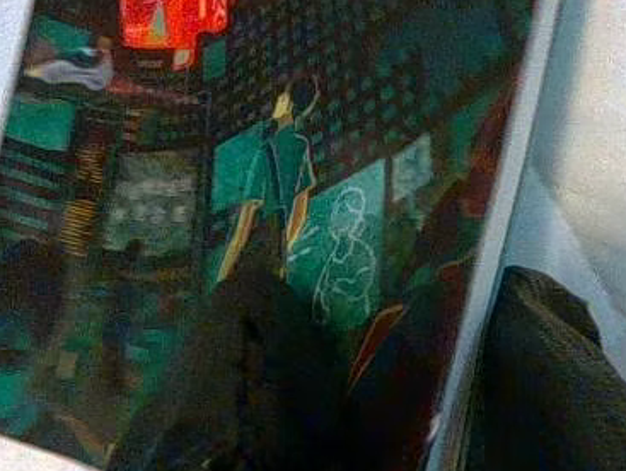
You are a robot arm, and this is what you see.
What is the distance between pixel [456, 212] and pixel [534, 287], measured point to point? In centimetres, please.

around 1.4 centimetres

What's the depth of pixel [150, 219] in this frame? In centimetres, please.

around 14.6 centimetres

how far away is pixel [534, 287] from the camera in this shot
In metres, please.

around 0.089 metres

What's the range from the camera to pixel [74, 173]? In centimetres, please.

around 16.0 centimetres

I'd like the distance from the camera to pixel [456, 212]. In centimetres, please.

around 9.4 centimetres

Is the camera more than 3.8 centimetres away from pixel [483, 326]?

yes

